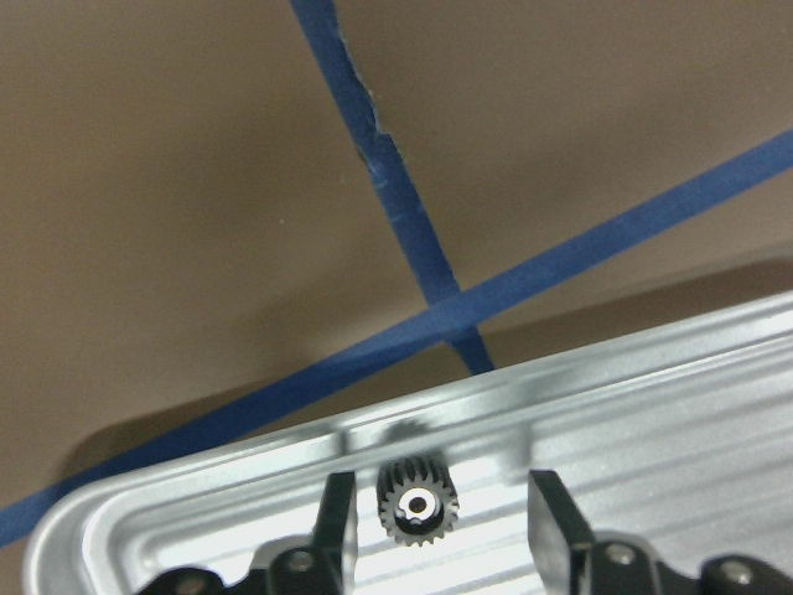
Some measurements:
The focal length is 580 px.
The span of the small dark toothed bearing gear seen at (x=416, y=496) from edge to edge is 2.1 centimetres.
